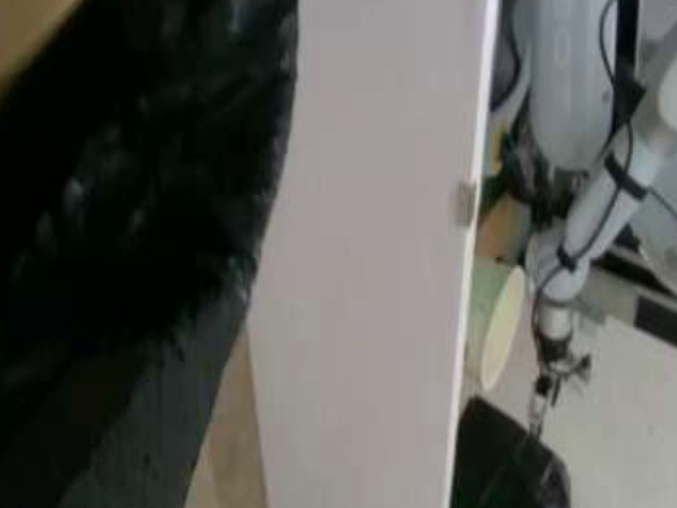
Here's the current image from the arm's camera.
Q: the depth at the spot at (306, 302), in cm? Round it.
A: It's 99 cm away.
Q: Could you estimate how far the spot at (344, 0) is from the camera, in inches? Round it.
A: About 30 in from the camera.
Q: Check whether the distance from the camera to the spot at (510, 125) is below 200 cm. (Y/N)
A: Y
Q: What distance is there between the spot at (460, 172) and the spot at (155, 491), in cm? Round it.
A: I get 68 cm.
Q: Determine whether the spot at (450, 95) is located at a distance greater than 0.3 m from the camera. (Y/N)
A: Y
